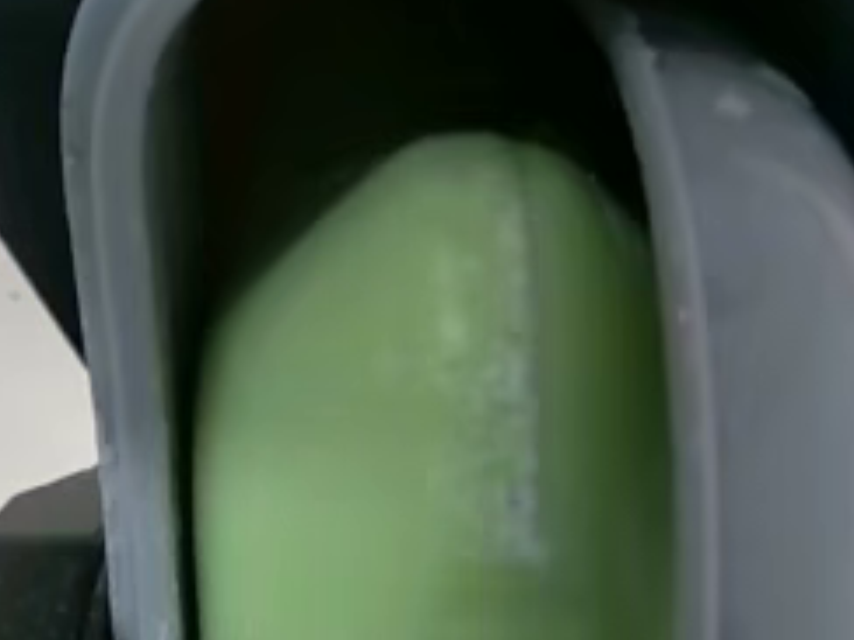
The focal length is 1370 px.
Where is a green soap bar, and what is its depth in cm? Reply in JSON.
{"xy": [428, 466], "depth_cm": 5.6}
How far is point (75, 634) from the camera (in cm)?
6.5
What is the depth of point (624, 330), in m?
0.056
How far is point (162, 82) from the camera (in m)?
0.061
